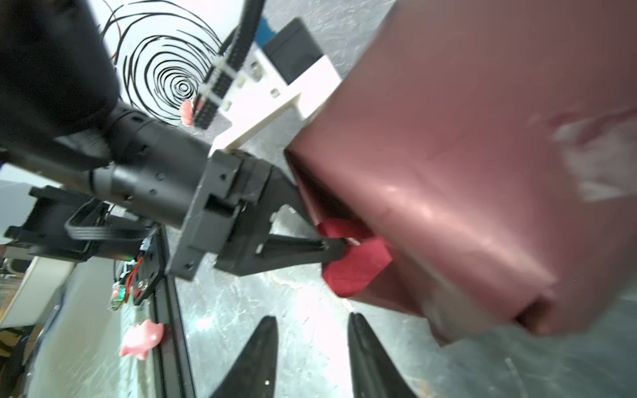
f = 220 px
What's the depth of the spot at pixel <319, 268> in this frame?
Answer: Estimated at 7.4 inches.
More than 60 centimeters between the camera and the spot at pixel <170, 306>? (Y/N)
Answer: N
